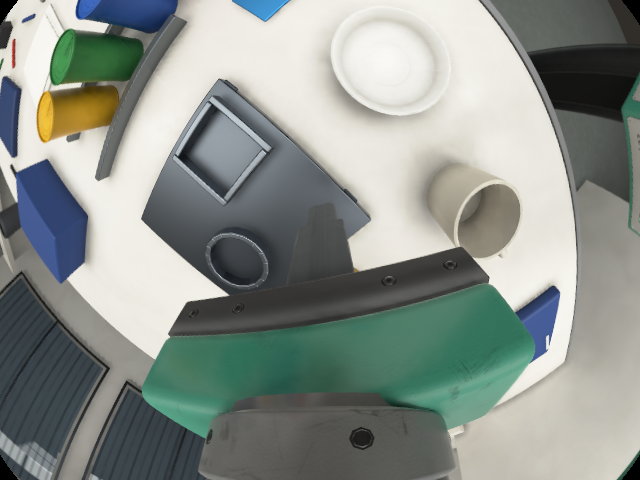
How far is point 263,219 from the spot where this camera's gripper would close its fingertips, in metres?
0.114

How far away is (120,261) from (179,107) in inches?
13.48

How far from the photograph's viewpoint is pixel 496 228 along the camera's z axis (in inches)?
8.36

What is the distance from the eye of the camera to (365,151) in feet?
0.790

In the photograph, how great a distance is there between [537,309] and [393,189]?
1.373ft

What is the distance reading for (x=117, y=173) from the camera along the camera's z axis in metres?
0.262

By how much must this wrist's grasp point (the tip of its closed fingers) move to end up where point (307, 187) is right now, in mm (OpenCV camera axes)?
(-17, -40, 66)

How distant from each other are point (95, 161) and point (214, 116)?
0.897 feet

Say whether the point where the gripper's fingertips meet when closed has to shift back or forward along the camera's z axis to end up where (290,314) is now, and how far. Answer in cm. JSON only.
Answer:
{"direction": "back", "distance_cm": 11.9}

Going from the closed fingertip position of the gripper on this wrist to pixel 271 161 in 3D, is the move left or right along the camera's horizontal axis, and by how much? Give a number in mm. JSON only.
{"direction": "left", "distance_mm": 56}

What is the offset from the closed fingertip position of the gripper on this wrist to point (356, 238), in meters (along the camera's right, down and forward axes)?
(0.043, 0.016, 0.110)

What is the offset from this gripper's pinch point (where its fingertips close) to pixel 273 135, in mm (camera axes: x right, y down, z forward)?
(-52, -92, 39)

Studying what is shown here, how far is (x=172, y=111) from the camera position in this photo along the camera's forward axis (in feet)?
0.725

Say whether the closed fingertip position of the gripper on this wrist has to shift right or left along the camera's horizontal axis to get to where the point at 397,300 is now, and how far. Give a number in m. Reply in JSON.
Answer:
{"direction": "right", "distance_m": 0.018}

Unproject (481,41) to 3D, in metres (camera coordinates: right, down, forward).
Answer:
(0.191, -0.235, 0.154)

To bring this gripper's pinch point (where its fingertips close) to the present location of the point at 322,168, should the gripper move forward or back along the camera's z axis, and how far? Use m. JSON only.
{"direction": "forward", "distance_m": 0.059}

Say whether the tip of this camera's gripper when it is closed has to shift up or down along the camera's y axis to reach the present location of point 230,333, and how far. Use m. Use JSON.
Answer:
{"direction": "down", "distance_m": 0.047}

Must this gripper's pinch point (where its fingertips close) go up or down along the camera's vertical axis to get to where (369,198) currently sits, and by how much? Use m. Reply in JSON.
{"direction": "up", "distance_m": 0.032}

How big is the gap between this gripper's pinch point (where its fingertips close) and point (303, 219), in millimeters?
88

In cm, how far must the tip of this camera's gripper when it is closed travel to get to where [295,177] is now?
8.5
